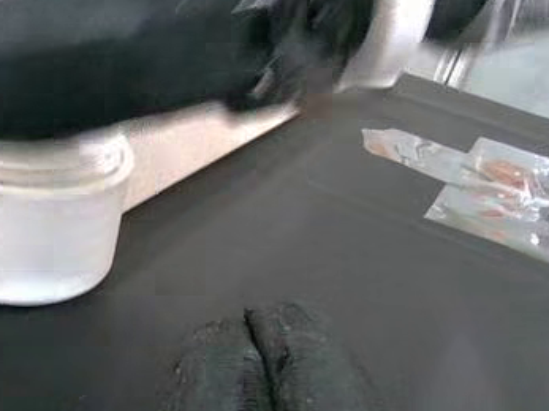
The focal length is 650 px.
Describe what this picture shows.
A whitish plastic tub and a shiny clear plastic wrapper with reddish-orange patches sit on a dark gray surface, with a blurry black shape across the top and dark gripper tips at the bottom.

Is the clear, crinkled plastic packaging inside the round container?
No, it is lying on the dark gray surface, away from the container.

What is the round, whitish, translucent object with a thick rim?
A plastic tub

What's the depth to the spot seen at (24, 215)?
about 0.155 meters

